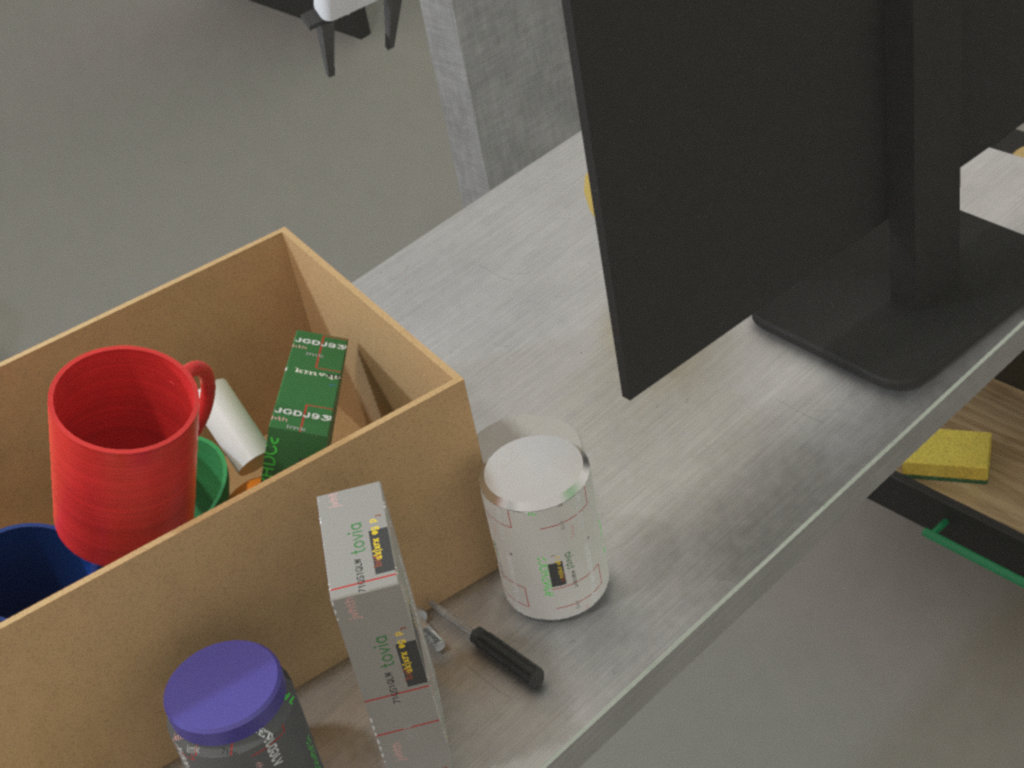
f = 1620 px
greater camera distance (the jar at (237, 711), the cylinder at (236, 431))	the cylinder
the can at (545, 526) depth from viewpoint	105.1 centimetres
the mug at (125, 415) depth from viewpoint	105.9 centimetres
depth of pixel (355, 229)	309.5 centimetres
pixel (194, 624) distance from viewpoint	102.4 centimetres
